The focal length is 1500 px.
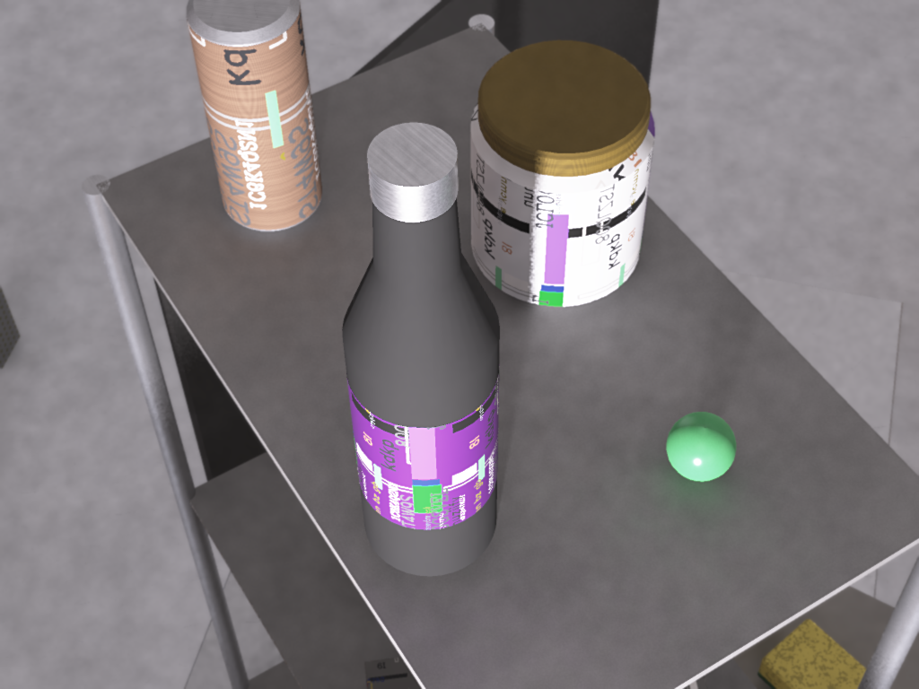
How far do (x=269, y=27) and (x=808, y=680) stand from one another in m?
0.82

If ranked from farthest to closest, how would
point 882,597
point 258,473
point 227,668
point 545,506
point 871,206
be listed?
point 871,206, point 882,597, point 227,668, point 258,473, point 545,506

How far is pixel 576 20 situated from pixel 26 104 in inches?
67.78

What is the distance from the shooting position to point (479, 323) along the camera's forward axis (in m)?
0.55

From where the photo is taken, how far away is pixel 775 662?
128.3 centimetres

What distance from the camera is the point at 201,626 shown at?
208.6 centimetres

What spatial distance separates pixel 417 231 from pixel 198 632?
5.478 feet

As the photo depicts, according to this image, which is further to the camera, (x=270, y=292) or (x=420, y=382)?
(x=270, y=292)

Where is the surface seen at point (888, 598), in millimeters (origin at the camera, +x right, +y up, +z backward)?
(599, -356, -2101)

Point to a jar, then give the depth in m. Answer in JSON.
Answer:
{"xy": [560, 171], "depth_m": 0.678}

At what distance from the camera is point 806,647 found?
1.29 meters

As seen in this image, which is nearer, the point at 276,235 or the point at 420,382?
the point at 420,382

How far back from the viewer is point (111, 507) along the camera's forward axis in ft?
7.24

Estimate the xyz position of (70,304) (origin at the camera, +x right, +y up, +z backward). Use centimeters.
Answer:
(-63.2, 6.5, -244.4)

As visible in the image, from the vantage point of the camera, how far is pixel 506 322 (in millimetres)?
750

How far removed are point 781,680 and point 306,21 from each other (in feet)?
6.28

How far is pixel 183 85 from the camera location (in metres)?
2.76

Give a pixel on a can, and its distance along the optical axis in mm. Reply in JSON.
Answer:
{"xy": [258, 109], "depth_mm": 716}

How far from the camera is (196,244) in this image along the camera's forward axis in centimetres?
78.4
